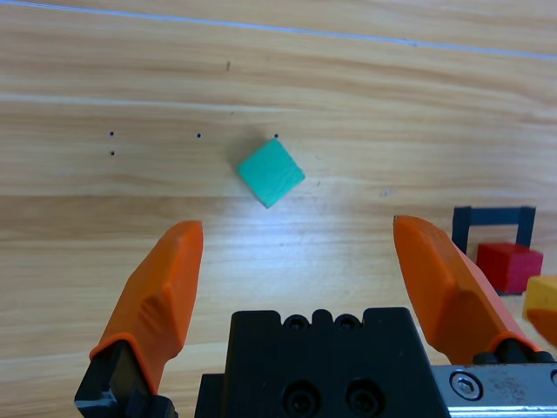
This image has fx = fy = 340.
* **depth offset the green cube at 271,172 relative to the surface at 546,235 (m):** -0.113
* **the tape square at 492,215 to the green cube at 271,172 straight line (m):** 0.254
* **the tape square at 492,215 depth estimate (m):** 0.362
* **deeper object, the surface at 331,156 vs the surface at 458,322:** surface at 331,156
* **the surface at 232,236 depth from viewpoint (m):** 0.311
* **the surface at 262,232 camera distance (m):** 0.316
